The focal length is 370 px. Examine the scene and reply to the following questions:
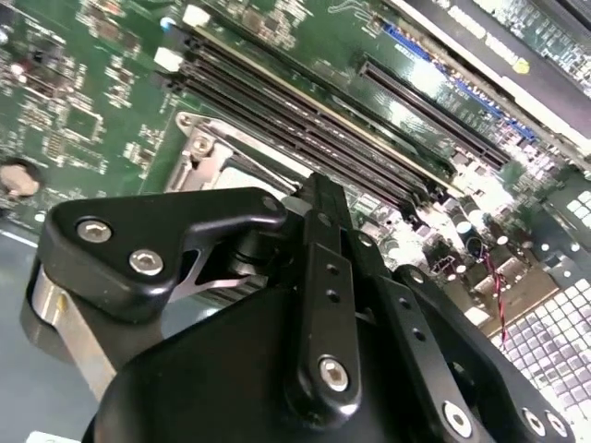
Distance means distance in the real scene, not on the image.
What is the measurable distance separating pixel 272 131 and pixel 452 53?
0.097 meters

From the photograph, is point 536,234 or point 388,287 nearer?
point 388,287

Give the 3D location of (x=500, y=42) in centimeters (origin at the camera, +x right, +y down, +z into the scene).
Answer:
(5.5, -4.7, 9.6)

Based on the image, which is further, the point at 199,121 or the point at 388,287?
the point at 199,121

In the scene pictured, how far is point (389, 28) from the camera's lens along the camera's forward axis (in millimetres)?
154

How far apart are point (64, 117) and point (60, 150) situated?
0.067 feet

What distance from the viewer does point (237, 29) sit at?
15.4cm

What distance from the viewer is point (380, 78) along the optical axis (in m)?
0.160

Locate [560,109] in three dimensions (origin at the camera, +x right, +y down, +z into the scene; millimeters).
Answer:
(77, -32, 105)

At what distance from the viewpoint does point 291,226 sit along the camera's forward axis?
0.116 meters

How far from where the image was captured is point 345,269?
95 millimetres

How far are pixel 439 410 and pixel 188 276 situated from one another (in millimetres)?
64

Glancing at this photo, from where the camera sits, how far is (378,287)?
9.5 centimetres

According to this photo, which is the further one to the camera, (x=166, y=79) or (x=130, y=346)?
(x=166, y=79)

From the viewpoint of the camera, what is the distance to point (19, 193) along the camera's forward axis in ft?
0.670

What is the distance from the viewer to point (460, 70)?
0.324 ft

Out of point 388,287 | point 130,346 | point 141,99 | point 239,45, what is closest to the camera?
point 130,346

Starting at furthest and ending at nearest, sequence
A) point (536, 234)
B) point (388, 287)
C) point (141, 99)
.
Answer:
point (536, 234)
point (141, 99)
point (388, 287)

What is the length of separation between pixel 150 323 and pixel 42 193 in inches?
7.25

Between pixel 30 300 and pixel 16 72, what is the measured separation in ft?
0.432

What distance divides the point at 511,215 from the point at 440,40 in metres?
0.151

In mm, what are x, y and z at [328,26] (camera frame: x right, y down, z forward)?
(15, -83, 157)

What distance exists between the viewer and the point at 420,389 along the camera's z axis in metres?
0.067
